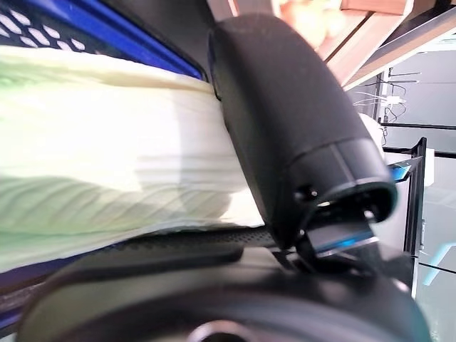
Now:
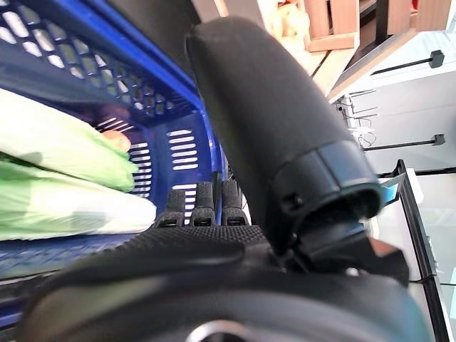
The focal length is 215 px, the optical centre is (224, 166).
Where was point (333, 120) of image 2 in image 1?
on the gripper
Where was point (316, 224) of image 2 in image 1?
on the gripper
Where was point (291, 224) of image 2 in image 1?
on the gripper
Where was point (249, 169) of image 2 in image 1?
on the gripper
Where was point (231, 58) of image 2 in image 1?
moved
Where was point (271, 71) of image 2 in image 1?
moved
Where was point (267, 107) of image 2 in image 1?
moved
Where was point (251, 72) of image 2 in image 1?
moved
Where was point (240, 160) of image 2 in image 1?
on the gripper
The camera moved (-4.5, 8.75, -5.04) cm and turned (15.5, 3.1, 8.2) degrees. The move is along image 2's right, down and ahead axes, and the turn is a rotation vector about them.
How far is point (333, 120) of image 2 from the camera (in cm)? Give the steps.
Same point in image 1: it moves with the camera, so can't triangulate
Depth by eye ≈ 6.0 cm
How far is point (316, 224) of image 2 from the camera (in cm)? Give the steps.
Same point in image 1: it moves with the camera, so can't triangulate
Depth by eye ≈ 6.1 cm
